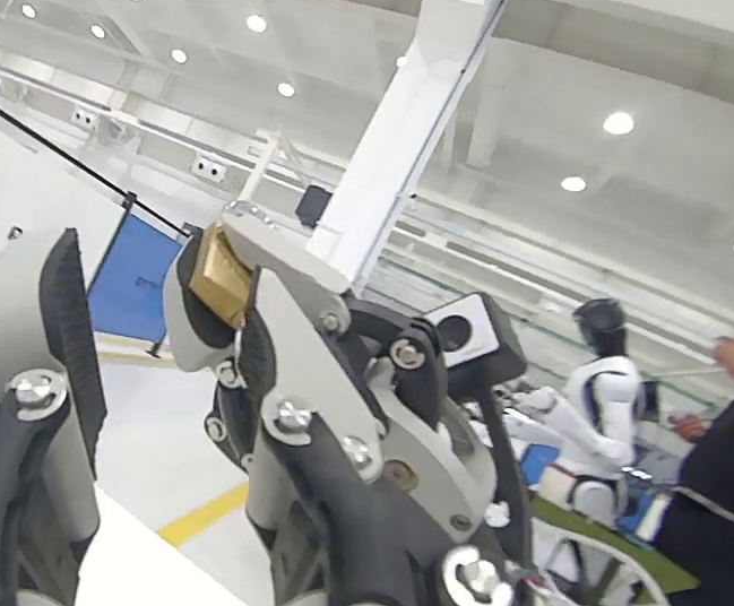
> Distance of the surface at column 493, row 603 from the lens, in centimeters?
It's roughly 9.6 centimeters from the lens.
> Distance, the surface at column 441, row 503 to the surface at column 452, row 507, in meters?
That's roughly 0.004 meters.
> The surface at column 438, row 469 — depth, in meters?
Close to 0.213 meters.
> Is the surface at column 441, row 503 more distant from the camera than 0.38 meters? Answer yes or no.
No
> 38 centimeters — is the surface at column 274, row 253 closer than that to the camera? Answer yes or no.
Yes
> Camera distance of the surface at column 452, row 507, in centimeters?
Its depth is about 21.2 centimeters.
